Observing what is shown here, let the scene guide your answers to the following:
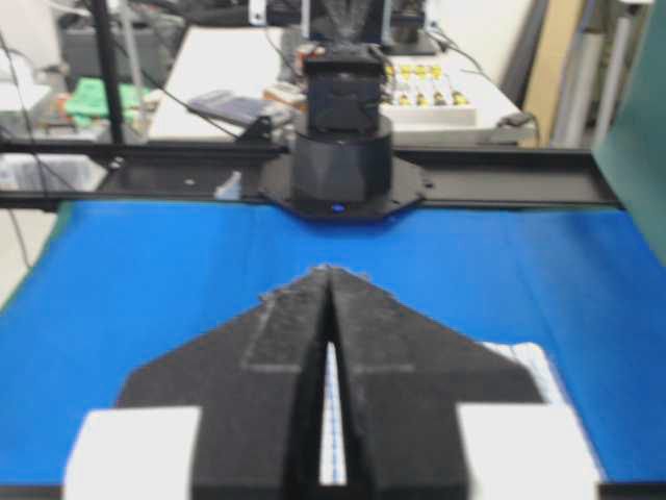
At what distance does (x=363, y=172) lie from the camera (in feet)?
2.597

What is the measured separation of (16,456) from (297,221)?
0.407 metres

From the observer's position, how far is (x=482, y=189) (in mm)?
875

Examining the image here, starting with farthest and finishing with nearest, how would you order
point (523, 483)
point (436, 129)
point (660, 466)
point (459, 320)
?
point (436, 129) → point (660, 466) → point (459, 320) → point (523, 483)

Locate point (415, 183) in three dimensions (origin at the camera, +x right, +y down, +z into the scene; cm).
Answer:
(11.0, -9.6, 85.6)

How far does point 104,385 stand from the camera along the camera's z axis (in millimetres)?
85

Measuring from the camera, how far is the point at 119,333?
0.606 metres

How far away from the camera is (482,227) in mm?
783

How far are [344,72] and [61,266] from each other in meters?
0.367

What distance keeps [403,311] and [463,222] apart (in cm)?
69.5

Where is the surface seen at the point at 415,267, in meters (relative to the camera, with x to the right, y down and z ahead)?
(0.091, 0.008, 0.707)

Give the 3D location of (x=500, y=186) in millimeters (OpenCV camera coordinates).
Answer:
(223, -95, 882)

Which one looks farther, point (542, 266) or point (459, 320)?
point (542, 266)

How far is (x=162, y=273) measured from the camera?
69.3cm

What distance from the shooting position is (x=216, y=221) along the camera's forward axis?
790mm

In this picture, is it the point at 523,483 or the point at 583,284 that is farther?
the point at 583,284

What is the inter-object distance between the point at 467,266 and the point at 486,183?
0.219 m

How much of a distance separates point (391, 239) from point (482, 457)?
685 mm

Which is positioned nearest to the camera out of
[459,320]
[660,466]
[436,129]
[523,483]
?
[523,483]

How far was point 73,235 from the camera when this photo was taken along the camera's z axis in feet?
2.487

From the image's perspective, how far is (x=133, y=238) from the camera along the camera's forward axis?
0.757 meters

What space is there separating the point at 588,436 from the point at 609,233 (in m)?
0.757

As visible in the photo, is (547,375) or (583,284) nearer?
(547,375)
